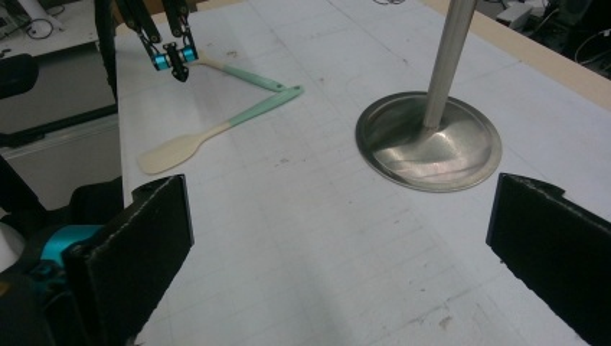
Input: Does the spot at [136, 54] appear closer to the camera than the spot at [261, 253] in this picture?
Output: no
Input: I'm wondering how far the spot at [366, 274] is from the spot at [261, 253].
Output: 0.087 m
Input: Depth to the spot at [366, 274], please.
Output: 0.244 m
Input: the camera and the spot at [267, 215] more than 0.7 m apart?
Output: no
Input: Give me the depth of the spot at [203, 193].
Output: 0.307 m
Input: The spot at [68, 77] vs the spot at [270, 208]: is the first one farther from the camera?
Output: yes
